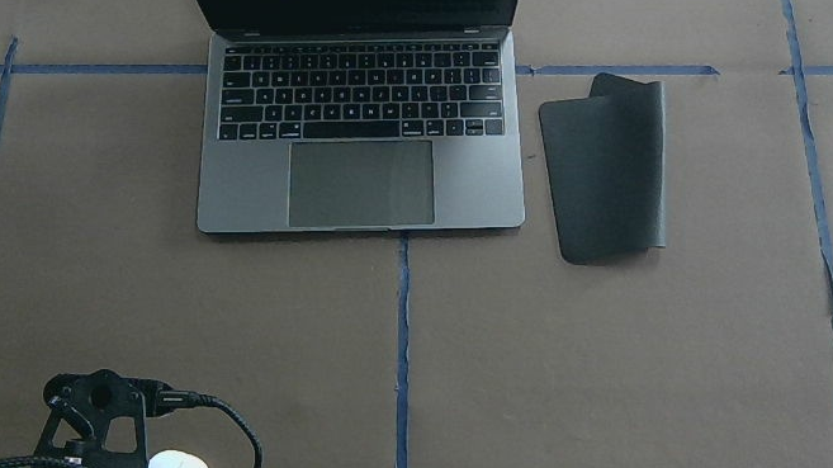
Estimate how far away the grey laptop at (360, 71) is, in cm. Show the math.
Real size ≈ 31.1 cm
Endpoints: (206, 71), (515, 71)
Size in pixels = 515 - 206 = 309 px
Focal length ≈ 890 px
Distance from the camera = focal length * real size / size in pixels = 890 * 31.1 / 309 = 89.6 cm
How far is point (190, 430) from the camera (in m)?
0.77
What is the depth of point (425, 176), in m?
0.85
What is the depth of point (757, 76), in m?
0.90
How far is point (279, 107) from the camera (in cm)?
87.0
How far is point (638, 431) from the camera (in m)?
0.78
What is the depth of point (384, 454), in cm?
76.5
